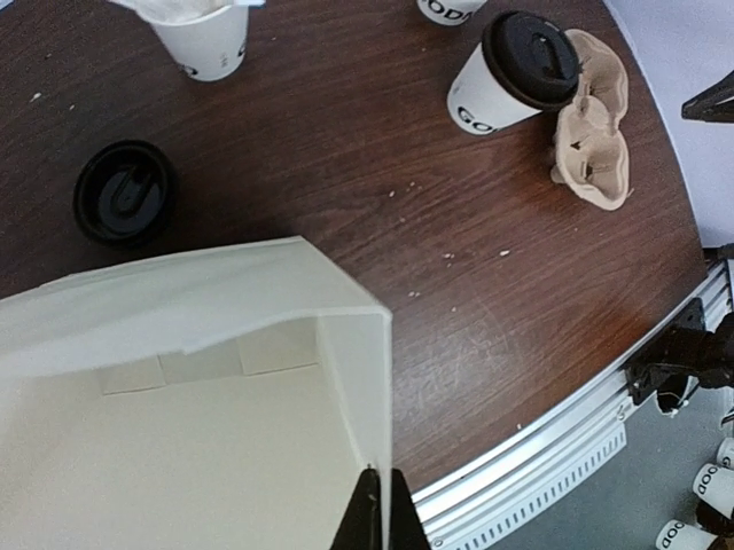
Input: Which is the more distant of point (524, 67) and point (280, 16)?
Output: point (280, 16)
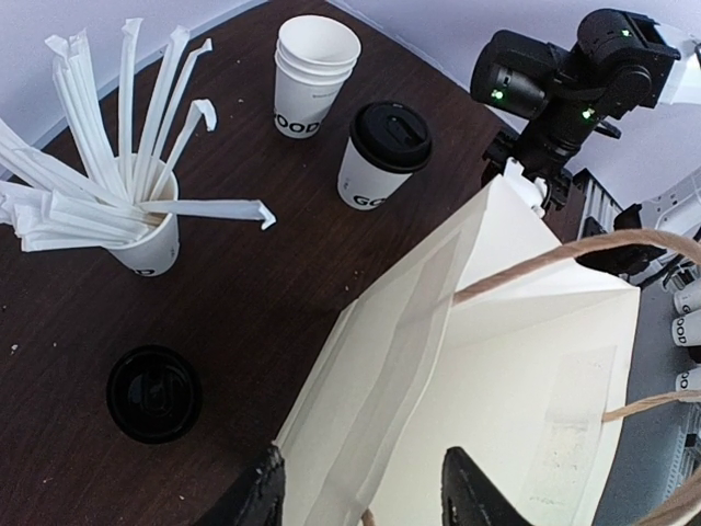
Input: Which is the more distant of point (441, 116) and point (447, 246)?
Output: point (441, 116)
